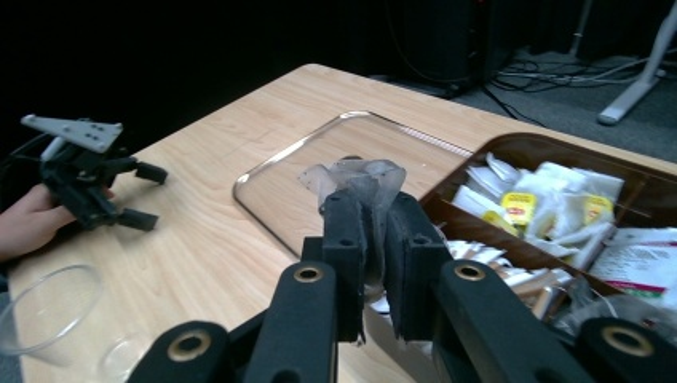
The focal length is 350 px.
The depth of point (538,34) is 186 centimeters.
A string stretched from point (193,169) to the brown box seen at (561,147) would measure 47 centimeters.
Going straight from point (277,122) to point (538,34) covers 190 centimeters.
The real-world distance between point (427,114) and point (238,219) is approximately 31 centimeters.
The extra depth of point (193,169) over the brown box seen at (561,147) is 18 centimeters.
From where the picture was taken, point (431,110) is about 53 centimeters away.
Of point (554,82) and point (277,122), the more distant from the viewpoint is point (554,82).
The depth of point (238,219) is 42 centimeters.
